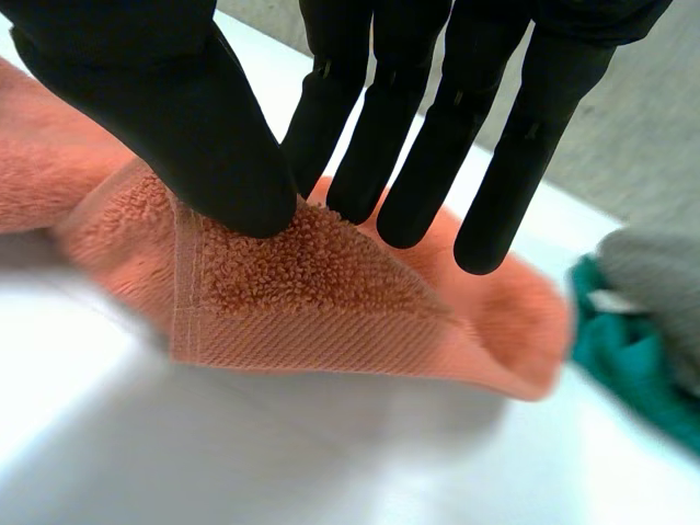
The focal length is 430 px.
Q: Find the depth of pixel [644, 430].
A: About 10.7 in.
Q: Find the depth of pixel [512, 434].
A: About 9.0 in.
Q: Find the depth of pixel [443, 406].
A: About 8.8 in.
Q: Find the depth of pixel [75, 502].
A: About 5.4 in.
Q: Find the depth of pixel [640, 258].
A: About 12.7 in.
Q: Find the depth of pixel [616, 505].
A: About 8.7 in.
